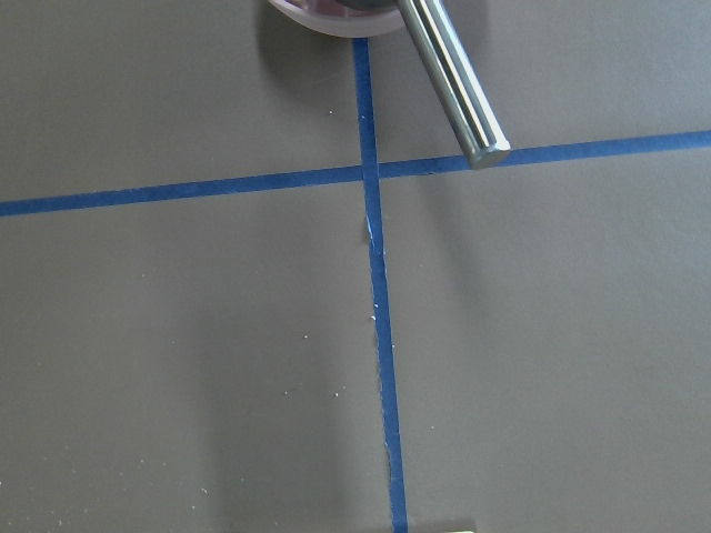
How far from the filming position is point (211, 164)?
342 mm

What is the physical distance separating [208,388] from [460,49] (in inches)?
10.11

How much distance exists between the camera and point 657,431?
1.059 ft

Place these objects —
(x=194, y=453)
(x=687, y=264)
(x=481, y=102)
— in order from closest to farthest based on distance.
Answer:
(x=481, y=102) → (x=687, y=264) → (x=194, y=453)

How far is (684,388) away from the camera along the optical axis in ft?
1.055

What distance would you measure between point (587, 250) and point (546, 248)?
0.025 m

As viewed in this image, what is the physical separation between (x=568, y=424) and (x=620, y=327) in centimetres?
7.0

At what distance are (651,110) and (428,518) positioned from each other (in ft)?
0.973

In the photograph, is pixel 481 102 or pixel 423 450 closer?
pixel 481 102

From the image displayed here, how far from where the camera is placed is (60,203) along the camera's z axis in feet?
1.145

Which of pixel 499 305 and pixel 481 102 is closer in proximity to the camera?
pixel 481 102

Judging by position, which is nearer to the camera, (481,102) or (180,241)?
(481,102)

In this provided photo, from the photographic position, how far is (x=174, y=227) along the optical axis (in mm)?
344

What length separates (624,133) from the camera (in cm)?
32.4

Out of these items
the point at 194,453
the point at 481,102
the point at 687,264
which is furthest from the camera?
the point at 194,453

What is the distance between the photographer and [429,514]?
333mm

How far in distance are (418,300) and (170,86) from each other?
8.58 inches

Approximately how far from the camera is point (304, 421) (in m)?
0.339

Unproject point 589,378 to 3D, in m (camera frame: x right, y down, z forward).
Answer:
(0.147, 0.072, 0.326)

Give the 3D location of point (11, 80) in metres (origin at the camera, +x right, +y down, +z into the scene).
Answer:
(-0.237, -0.127, 0.351)

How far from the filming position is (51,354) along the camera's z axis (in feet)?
1.149

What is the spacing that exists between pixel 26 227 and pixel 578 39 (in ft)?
1.266

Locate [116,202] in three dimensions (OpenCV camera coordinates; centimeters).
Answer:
(-16.2, -4.2, 34.6)
